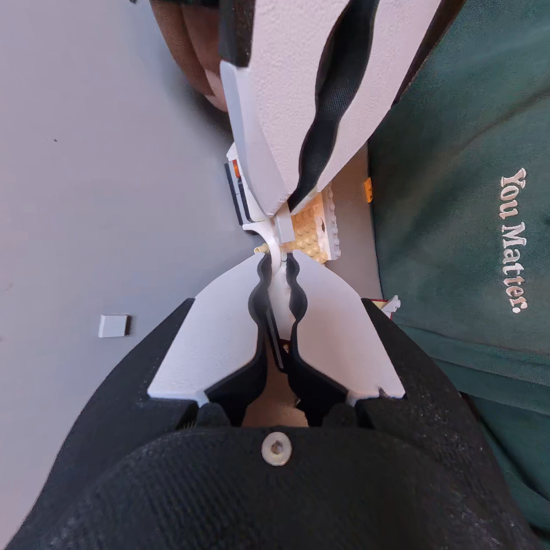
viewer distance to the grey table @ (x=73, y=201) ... 9 centimeters
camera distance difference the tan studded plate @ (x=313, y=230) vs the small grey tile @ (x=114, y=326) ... 7 centimeters
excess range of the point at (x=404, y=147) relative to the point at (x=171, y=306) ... 14 centimeters
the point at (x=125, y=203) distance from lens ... 10 centimeters
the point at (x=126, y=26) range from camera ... 10 centimeters
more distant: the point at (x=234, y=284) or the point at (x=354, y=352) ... The point at (x=234, y=284)
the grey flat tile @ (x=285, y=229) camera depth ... 12 centimeters
